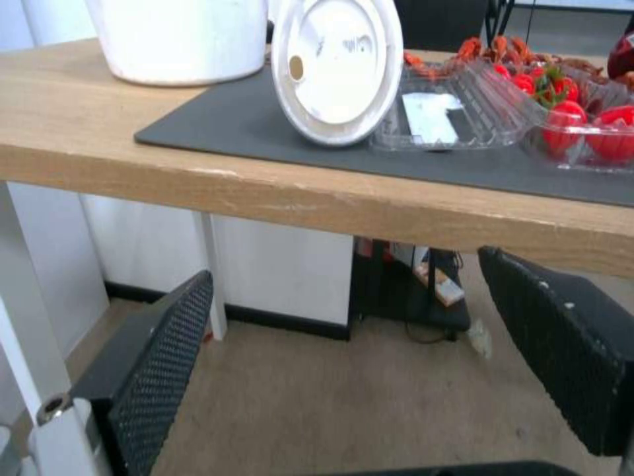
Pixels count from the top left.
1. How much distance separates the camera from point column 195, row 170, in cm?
approximately 21.2 cm
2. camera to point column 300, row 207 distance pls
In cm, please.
approximately 20.5 cm
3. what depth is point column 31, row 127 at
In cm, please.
approximately 26.0 cm
